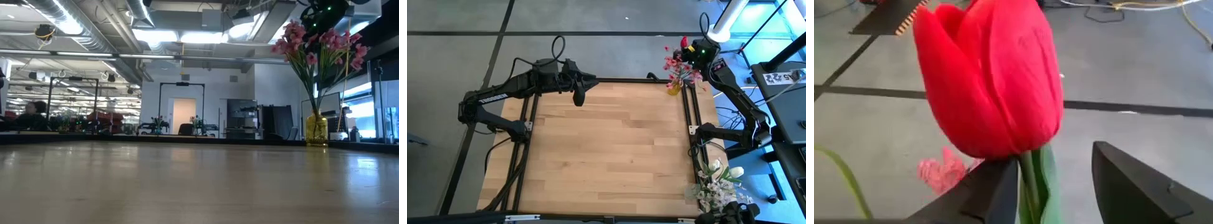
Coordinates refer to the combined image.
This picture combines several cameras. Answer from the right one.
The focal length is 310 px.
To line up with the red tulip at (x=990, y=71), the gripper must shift left.
